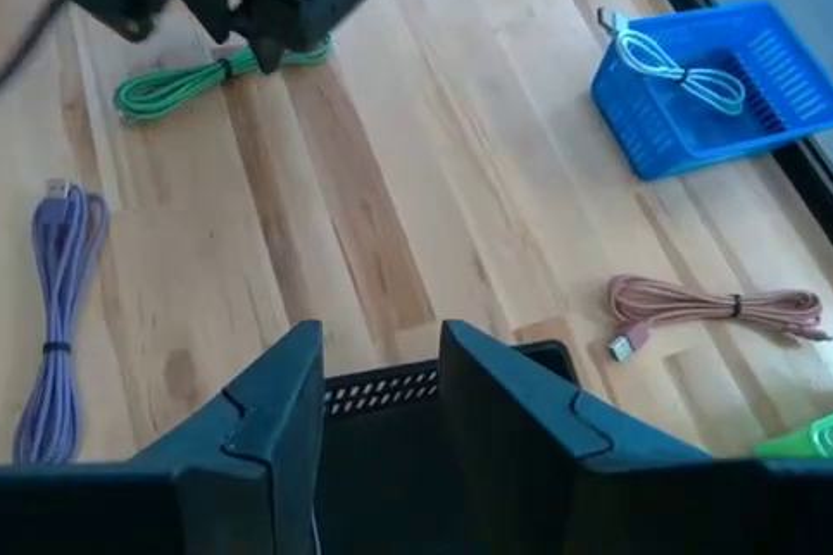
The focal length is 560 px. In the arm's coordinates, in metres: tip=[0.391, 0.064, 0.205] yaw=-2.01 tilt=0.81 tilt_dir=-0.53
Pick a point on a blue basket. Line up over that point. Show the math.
Blue basket: pixel (676, 135)
Going straight down, the gripper lands at: (318, 451)
Gap right in the image ≈ 0.229 m
Gap up in the image ≈ 0.193 m
Image right, in the arm's axes = (cos(yaw), sin(yaw)) = (cos(-2.01), sin(-2.01)) = (-0.425, -0.905)
Image up, in the arm's axes = (-sin(yaw), cos(yaw)) = (0.905, -0.425)
Move = gap right * image right + gap up * image up = 0.229 * (-0.425, -0.905) + 0.193 * (0.905, -0.425) = (0.077, -0.289) m
Goal = tip + move = (0.391, 0.064) + (0.077, -0.289) = (0.468, -0.225) m
Distance to move = sqrt(0.077^2 + (-0.289)^2) = 0.299 m
Lined up before moving (within 0.02 m)? 0.299 >= 0.02, so no
